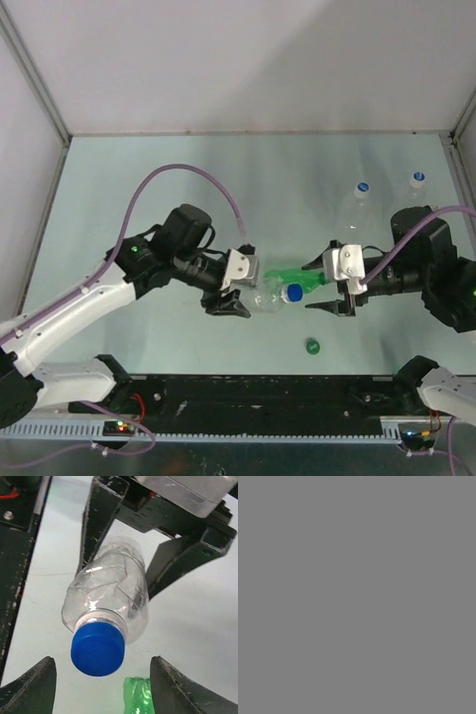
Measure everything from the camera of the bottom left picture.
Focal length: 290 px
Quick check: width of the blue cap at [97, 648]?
28 mm.
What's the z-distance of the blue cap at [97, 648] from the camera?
151 mm.
